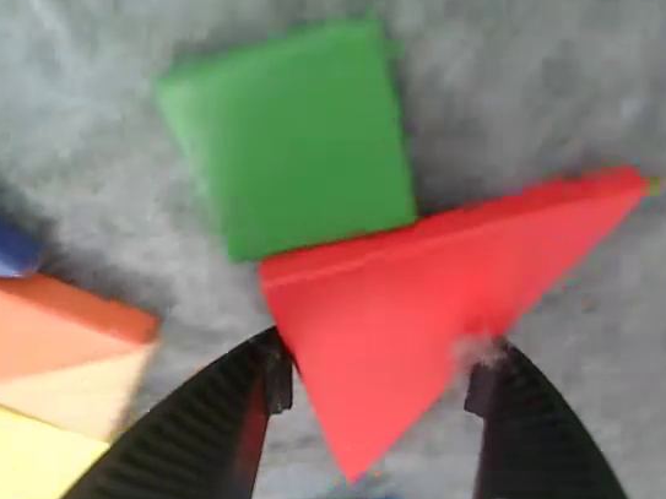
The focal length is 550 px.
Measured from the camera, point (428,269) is 10.2 cm away.
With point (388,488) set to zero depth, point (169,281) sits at -3.1 cm.
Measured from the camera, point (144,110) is 9.5 cm away.
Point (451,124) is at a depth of 9.4 cm.
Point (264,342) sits 11.2 cm from the camera.
